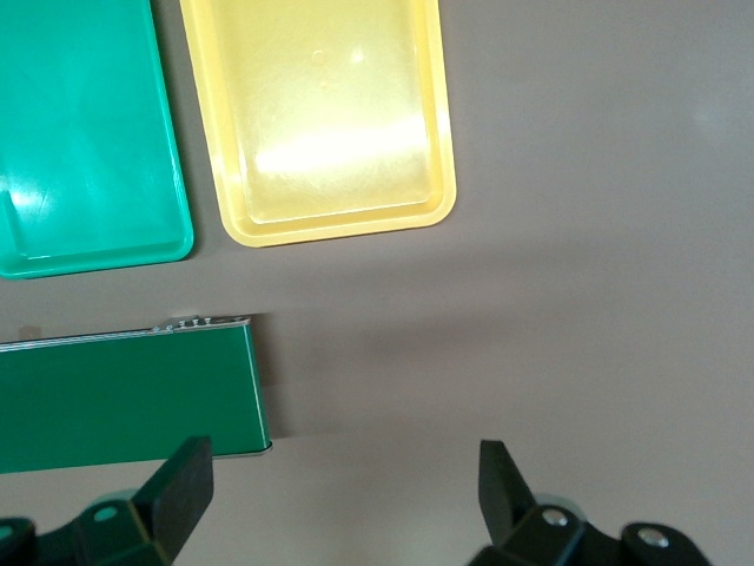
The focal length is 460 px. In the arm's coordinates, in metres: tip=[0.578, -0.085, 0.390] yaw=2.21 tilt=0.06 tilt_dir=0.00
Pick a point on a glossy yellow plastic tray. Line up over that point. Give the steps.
Glossy yellow plastic tray: pixel (323, 97)
Where the gripper would land: (378, 282)
Offset right in the image ≈ -0.060 m
Offset up in the image ≈ 0.211 m
Image right, in the arm's axes = (cos(yaw), sin(yaw)) = (cos(2.21), sin(2.21)) = (-0.597, 0.803)
Image up, in the arm's axes = (-sin(yaw), cos(yaw)) = (-0.803, -0.597)
Move = offset right · image right + offset up · image up = -0.060 · (-0.597, 0.803) + 0.211 · (-0.803, -0.597) = (-0.134, -0.174) m
Goal = tip + move = (0.578, -0.085) + (-0.134, -0.174) = (0.444, -0.259) m
Length of the move = √((-0.134)² + (-0.174)²) = 0.220 m
Lined up before the move (within 0.02 m)? 0.220 ≥ 0.02, so no
